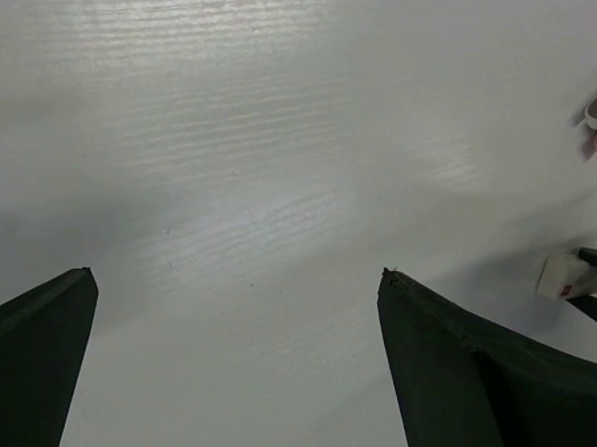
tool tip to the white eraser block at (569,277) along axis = 0.12 meters.
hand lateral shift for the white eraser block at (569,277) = Right 0.23 meters.
